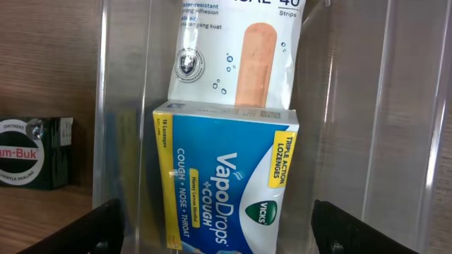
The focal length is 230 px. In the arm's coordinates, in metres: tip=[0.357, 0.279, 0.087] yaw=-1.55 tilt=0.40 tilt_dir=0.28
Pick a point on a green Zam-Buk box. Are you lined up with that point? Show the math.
Green Zam-Buk box: at (35, 137)
Where the gripper would land: (231, 183)
Offset right in the picture ≈ -0.164 m
Offset up in the picture ≈ 0.020 m
Picture right, in the arm's axes = (cos(yaw), sin(yaw)) = (cos(-1.55), sin(-1.55)) = (0.021, -1.000)
Picture up, in the arm's axes = (-sin(yaw), cos(yaw)) = (1.000, 0.021)
Move = offset right × picture right + offset up × picture up = -0.164 × (0.021, -1.000) + 0.020 × (1.000, 0.021) = (0.017, 0.164) m
Target = tip + move = (0.357, 0.279) + (0.017, 0.164) = (0.374, 0.443) m
Length of the move = √(0.017² + 0.164²) = 0.165 m
Lined up (within 0.02 m)? 0.165 ≥ 0.02, so no
